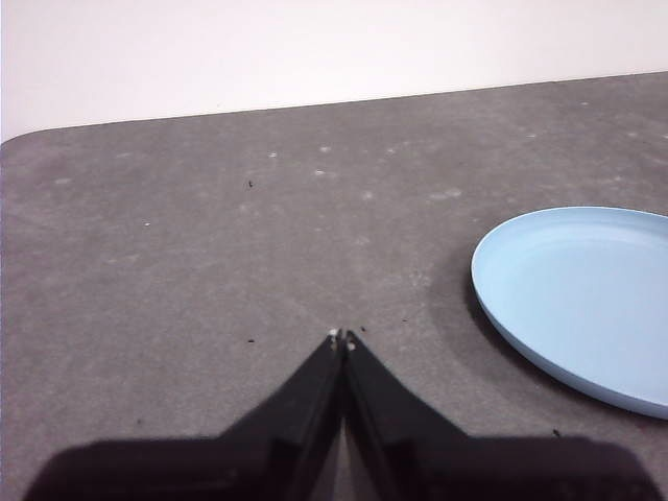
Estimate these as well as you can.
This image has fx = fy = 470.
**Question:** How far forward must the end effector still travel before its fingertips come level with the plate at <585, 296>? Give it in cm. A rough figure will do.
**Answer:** about 18 centimetres

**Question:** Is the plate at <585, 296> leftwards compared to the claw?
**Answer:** no

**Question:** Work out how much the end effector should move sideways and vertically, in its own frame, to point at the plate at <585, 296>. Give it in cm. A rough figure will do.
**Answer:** 16 centimetres right, 7 centimetres down

